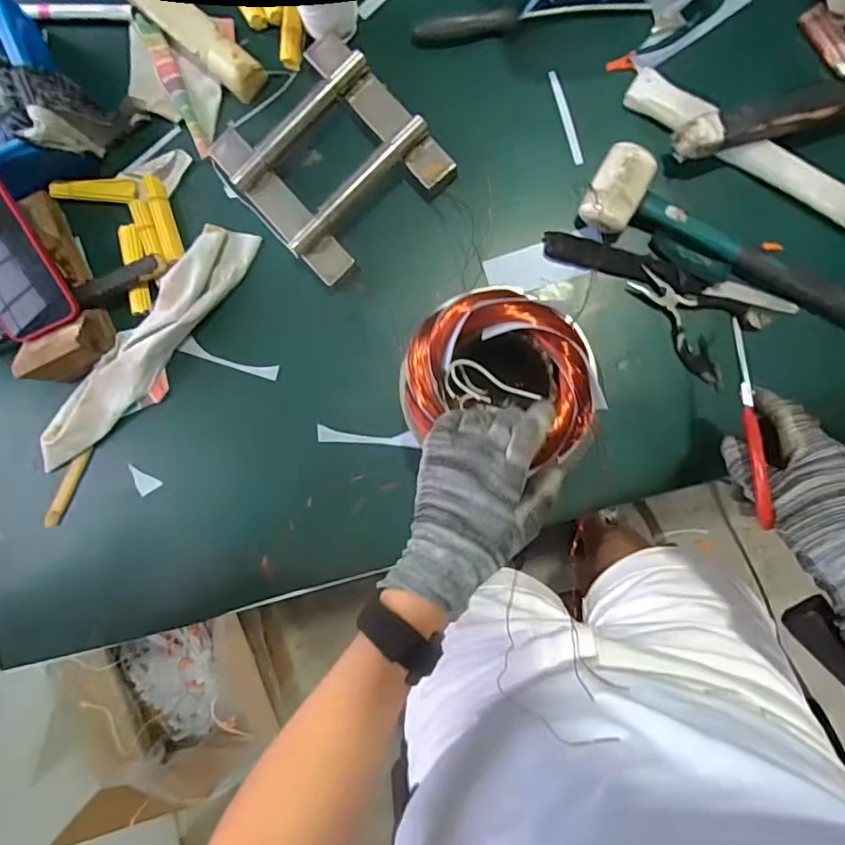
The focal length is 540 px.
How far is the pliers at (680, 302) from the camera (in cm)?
53.3
